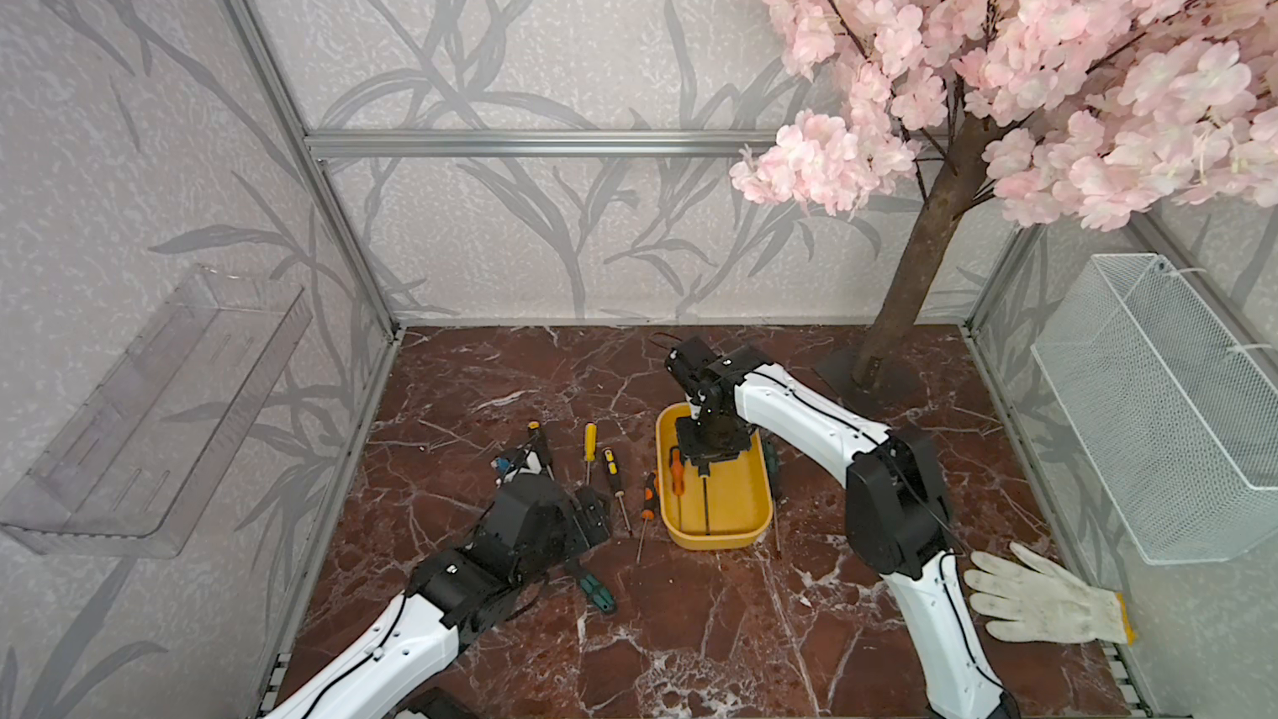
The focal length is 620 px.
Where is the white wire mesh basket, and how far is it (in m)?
(1185, 431), 0.643 m
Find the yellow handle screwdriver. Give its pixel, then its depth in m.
(590, 435), 1.045 m
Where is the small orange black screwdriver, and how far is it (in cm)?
(651, 483), 98.2 cm
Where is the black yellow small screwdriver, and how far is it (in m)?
(613, 465), 1.002 m
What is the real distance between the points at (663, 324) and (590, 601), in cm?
57.5
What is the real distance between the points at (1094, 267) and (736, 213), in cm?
53.6
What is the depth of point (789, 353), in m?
1.192
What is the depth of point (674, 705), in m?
0.797
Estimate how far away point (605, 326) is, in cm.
123.0
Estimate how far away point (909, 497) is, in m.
0.616
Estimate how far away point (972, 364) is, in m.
1.174
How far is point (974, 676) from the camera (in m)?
0.637
